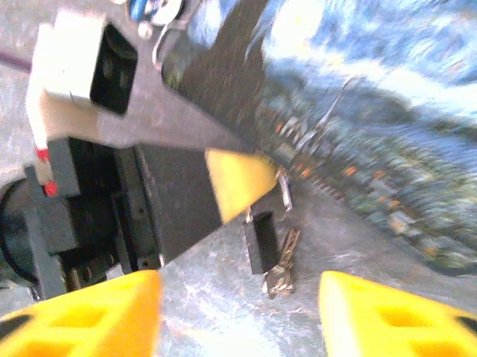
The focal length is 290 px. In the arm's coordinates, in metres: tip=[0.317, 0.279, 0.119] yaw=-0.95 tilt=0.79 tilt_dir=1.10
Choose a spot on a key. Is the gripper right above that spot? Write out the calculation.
Key: pixel (280, 272)
Going straight down, the gripper lands at: (310, 265)
Offset right in the image ≈ -0.018 m
Offset up in the image ≈ -0.005 m
Image right, in the arm's axes = (cos(yaw), sin(yaw)) = (cos(-0.95), sin(-0.95)) = (0.582, -0.813)
Image up, in the arm's axes = (-sin(yaw), cos(yaw)) = (0.813, 0.582)
Move = offset right × image right + offset up × image up = -0.018 × (0.582, -0.813) + (-0.005) × (0.813, 0.582) = (-0.015, 0.012) m
New position = tip + move = (0.317, 0.279) + (-0.015, 0.012) = (0.302, 0.291) m
Length of the move = √((-0.015)² + 0.012²) = 0.019 m
Lined up (within 0.02 m)? 0.019 < 0.02, so yes
